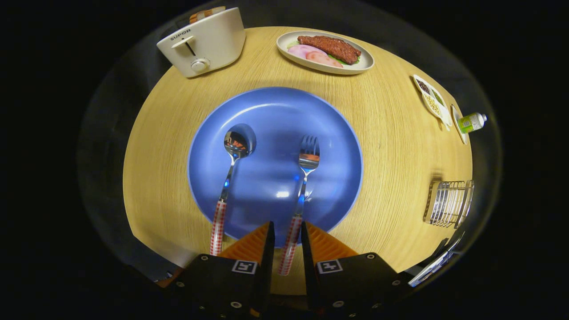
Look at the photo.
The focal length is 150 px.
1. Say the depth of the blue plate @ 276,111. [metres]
0.174 m
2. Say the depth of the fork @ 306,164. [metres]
0.161 m
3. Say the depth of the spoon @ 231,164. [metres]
0.161 m
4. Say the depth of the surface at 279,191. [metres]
0.169 m
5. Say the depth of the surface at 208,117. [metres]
0.148 m
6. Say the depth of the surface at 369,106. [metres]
0.188 m
